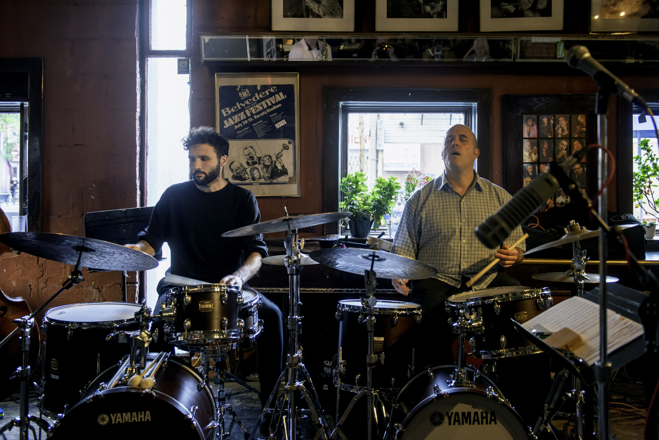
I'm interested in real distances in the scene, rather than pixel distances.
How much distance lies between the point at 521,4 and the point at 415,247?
2267 millimetres

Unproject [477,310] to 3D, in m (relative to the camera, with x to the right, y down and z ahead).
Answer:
(0.69, 0.42, 2.13)

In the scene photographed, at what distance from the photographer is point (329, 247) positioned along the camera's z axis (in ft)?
10.3

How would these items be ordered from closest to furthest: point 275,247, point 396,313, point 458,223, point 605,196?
point 605,196 < point 396,313 < point 458,223 < point 275,247

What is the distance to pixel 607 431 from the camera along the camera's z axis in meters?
1.31

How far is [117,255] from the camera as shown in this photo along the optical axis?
2.07 meters

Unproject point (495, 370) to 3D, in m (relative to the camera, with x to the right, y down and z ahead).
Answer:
(0.86, 0.78, 2.36)

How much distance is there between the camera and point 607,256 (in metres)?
2.11

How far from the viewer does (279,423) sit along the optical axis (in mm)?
2324

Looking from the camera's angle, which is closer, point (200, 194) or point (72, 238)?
point (72, 238)

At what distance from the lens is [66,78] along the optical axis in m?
3.80

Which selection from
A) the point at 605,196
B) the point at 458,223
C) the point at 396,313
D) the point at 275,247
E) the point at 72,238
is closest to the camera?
the point at 605,196

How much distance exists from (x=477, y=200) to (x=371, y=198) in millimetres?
977

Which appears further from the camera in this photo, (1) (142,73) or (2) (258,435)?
(1) (142,73)

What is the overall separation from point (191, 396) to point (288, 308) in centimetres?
162

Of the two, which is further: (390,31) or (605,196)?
(390,31)

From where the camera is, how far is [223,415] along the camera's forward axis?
244 cm

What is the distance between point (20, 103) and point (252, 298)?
2.99 meters

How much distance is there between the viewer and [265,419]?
271 centimetres

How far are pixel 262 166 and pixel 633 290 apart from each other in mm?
2893

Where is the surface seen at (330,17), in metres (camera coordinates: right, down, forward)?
(0.01, -1.65, 3.72)

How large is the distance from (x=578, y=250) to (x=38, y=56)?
4269mm

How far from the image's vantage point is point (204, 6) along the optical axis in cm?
381
